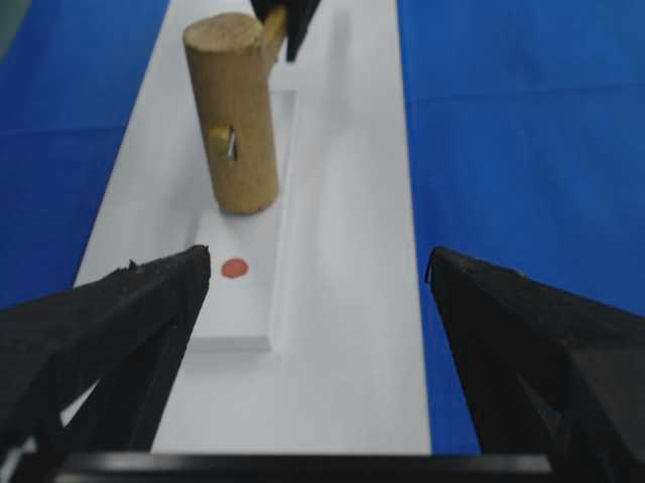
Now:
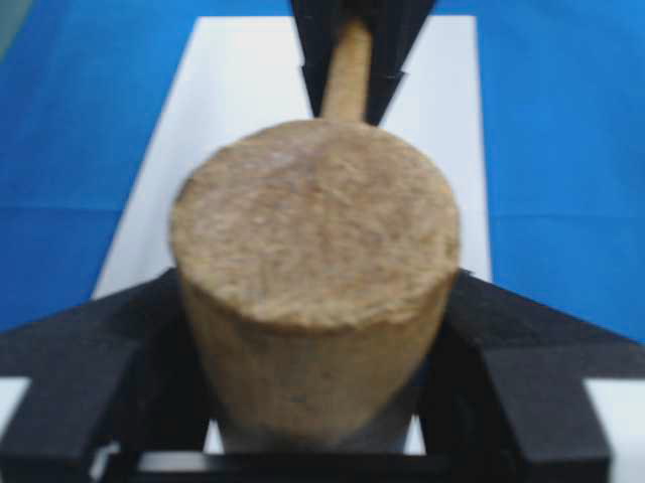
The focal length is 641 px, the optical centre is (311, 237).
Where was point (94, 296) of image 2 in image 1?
[110, 180]
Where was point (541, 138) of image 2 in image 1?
[445, 48]
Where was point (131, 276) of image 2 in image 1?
[137, 165]
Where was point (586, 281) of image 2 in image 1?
[476, 135]
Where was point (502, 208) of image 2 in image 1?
[415, 96]
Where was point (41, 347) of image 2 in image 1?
on the gripper
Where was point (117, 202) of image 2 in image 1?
[121, 120]
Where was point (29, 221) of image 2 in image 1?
[54, 139]
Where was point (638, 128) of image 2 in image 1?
[518, 35]
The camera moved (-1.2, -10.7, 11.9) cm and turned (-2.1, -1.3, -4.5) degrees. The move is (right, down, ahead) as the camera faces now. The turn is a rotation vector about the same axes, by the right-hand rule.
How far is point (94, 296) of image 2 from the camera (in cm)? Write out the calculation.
In image 1: (110, 180)
Lens distortion: small
With the camera's turn undone = (110, 180) rotated by (2.1, 1.3, 4.5) degrees = (131, 142)
Disparity in y = 142 - 296 = -154 px
Pixels from centre = 142 - 237 = -95 px
Depth = (focal length * move down - pixels from centre * move ahead) / disparity = (641 * (-10.7) - (-95) * 11.9) / (-154) = (-6858.7 - (-1130.5)) / (-154) = -5728.2 / (-154) = 37.2 cm
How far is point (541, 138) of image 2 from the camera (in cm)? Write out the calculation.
In image 1: (445, 48)
Lens distortion: small
With the camera's turn undone = (445, 48) rotated by (2.1, 1.3, 4.5) degrees = (477, 33)
Disparity in y = 33 - 138 = -105 px
Pixels from centre = 33 - 237 = -204 px
Depth = (focal length * move down - pixels from centre * move ahead) / disparity = (641 * (-10.7) - (-204) * 11.9) / (-105) = (-6858.7 - (-2427.6)) / (-105) = -4431.1 / (-105) = 42.2 cm
